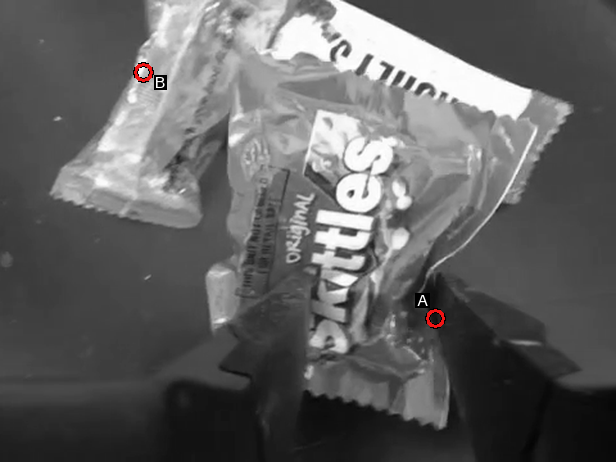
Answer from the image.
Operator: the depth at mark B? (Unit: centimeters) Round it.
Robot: 11 centimetres
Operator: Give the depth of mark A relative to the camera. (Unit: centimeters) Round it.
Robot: 10 centimetres
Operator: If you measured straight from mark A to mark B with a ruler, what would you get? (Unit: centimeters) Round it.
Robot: 10 centimetres
